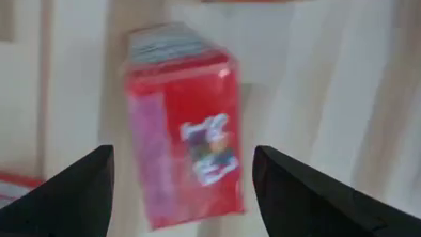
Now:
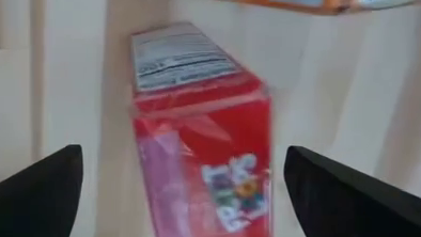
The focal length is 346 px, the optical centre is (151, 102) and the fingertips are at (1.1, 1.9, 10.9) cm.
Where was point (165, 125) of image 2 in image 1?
[151, 89]
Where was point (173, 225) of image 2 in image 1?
[157, 178]
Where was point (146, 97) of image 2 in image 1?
[136, 67]
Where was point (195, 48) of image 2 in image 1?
[181, 37]
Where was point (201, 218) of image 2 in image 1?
[181, 171]
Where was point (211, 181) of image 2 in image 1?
[189, 138]
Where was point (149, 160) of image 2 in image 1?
[137, 119]
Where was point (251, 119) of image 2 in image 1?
[223, 84]
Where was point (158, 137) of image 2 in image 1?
[145, 99]
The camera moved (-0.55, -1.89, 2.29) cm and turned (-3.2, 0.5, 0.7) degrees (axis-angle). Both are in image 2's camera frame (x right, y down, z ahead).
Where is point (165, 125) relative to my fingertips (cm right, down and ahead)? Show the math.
In image 1: (151, 89)
Lens distortion: small
Corrected for the turn = (151, 89) rotated by (3.2, -0.5, -0.7) degrees = (148, 70)
Shift in y = 70 − 125 = -55 px
Pixels from centre = 70 − 102 = -32 px
Depth = (focal length × move down − pixels from centre × move ahead) ÷ shift = (346 × (-1.89) − (-32) × 2.29) ÷ (-55) = (-653.94 − (-73.28)) ÷ (-55) = -580.66 ÷ (-55) = 10.6 cm
Right of the camera = (x − centre x) × depth ÷ focal length = (165 − 151) × 10.6 ÷ 346 = 0.4 cm
Down from the camera = (y − centre y) × depth ÷ focal length = (125 − 102) × 10.6 ÷ 346 = 0.7 cm
From the fingertips = (right, down, depth) − fingertips = (0.4, 0.7, 10.6) − (1.1, 1.9, 10.9) = (-0.7, -1.2, -0.3) cm
Between the fingers? maybe
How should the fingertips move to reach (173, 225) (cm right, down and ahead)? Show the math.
In image 1: (157, 178)
Lens distortion: small
Corrected for the turn = (157, 178) rotated by (3.2, -0.5, -0.7) degrees = (155, 158)
Shift in y = 158 − 225 = -67 px
Pixels from centre = 158 − 102 = 56 px
Depth = (focal length × move down − pixels from centre × move ahead) ÷ shift = (346 × (-1.89) − 56 × 2.29) ÷ (-67) = (-653.94 − 128.24) ÷ (-67) = -782.18 ÷ (-67) = 11.7 cm
Right of the camera = (x − centre x) × depth ÷ focal length = (173 − 151) × 11.7 ÷ 346 = 0.7 cm
Down from the camera = (y − centre y) × depth ÷ focal length = (225 − 102) × 11.7 ÷ 346 = 4.2 cm
From the fingertips = (right, down, depth) − fingertips = (0.7, 4.2, 11.7) − (1.1, 1.9, 10.9) = (-0.4, 2.3, 0.8) cm
Between the fingers? no
